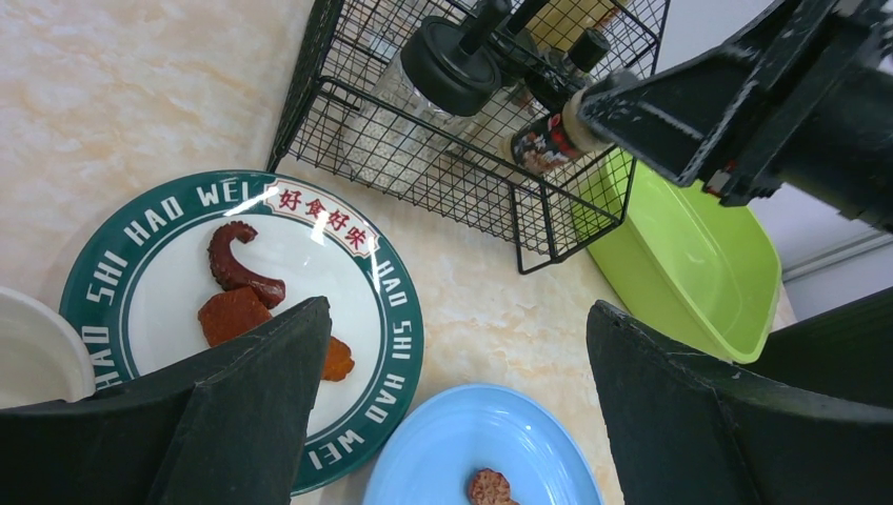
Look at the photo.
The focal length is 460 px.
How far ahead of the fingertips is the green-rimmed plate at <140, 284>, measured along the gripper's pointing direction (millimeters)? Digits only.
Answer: 64
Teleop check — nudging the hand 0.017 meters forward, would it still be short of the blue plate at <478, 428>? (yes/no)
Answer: Yes.
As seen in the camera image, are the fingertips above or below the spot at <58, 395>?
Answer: Above.
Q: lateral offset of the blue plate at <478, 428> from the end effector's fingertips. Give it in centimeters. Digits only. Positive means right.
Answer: +1.8
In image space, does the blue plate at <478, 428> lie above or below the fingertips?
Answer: Below.
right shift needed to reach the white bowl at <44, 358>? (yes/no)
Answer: No.
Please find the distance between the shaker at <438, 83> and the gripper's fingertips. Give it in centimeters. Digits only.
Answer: 16.9
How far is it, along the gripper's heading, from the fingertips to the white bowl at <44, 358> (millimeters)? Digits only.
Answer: 7
